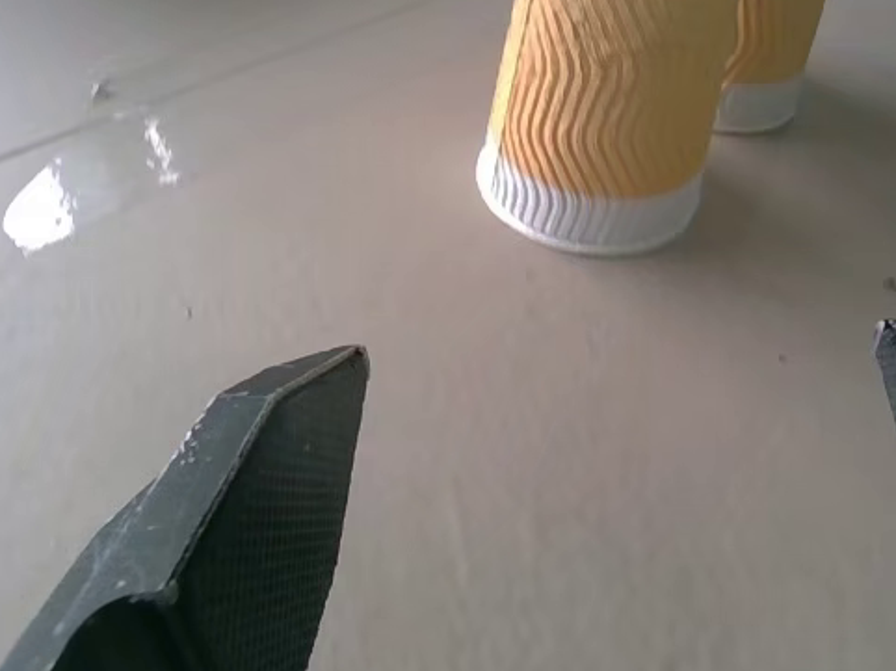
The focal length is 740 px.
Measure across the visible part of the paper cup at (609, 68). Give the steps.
Physical size ≈ 5.8 cm
Edges: (507, 46), (718, 92)
Size in the image = sqrt((718 - 507)^2 + (92 - 46)^2) = 216 px
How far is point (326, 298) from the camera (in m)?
0.188
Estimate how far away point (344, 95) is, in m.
0.249
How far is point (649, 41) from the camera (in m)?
0.176
